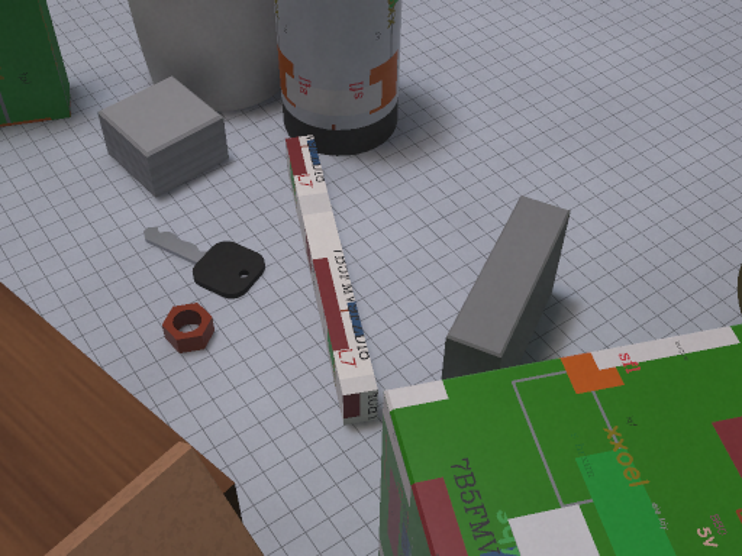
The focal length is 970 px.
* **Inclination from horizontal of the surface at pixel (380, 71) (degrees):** 90 deg
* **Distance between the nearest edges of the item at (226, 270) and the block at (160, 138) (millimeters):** 19 millimeters
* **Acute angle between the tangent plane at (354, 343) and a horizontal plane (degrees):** 0 deg
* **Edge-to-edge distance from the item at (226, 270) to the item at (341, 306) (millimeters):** 17 millimeters
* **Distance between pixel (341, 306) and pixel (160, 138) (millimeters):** 113 millimeters
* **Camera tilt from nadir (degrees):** 41 deg
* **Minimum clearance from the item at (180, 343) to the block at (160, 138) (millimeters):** 68 millimeters
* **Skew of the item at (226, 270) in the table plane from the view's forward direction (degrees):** 61 deg
